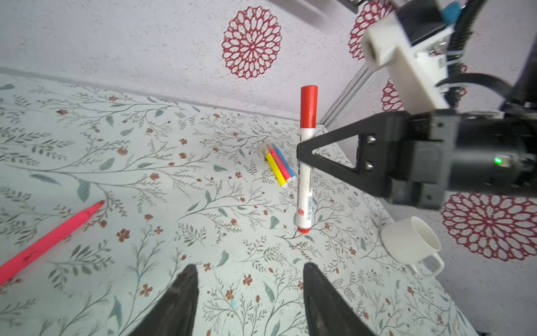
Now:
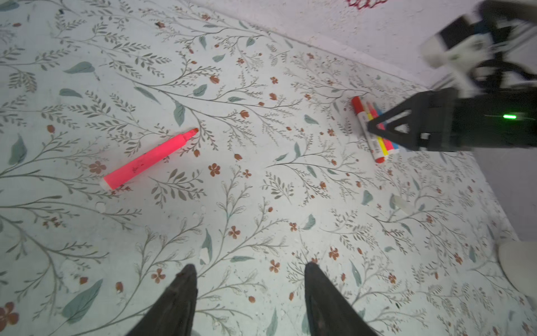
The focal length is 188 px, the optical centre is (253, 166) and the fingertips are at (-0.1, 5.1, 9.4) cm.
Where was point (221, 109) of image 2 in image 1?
[130, 177]
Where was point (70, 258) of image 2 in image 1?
out of view
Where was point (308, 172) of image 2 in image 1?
[219, 213]
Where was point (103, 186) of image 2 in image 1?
out of view
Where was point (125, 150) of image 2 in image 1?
[17, 241]
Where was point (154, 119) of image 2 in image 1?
[54, 201]
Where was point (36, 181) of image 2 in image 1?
out of view
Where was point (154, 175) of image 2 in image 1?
[53, 257]
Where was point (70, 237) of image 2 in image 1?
out of view
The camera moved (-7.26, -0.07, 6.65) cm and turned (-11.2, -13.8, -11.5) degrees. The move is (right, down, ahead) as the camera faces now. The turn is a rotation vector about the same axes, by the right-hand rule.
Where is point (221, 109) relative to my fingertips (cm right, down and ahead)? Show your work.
In image 1: (130, 177)
Lens distortion: small
Without the rotation = (130, 177) rotated by (11.2, 13.8, 11.5) degrees = (189, 123)
Shift in x = 189 - 221 = -32 px
Pixels from centre = 189 - 253 = -64 px
Depth = (focal length * move right - pixels from centre * move ahead) / shift = (188 * (-7.26) - (-64) * 6.65) / (-32) = (-1364.88 - (-425.6)) / (-32) = -939.28 / (-32) = 29.4 cm
Right of the camera: about -5.0 cm
Down from the camera: about -8.2 cm
From the fingertips = (right, down, depth) - fingertips = (-5.0, -8.2, 29.4) - (-0.1, 5.1, 9.4) = (-4.9, -13.3, 20.0) cm
Would the fingertips close on that exact spot? no
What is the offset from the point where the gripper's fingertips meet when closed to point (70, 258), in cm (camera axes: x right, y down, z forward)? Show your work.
In image 1: out of view, so can't triangulate
Estimated depth: about 17.2 cm
Right of the camera: about -16.7 cm
Down from the camera: about 7.9 cm
From the fingertips = (right, down, depth) - fingertips = (-16.7, 7.9, 17.2) - (-0.1, 5.1, 9.4) = (-16.6, 2.8, 7.8) cm
Would the fingertips close on that exact spot? no
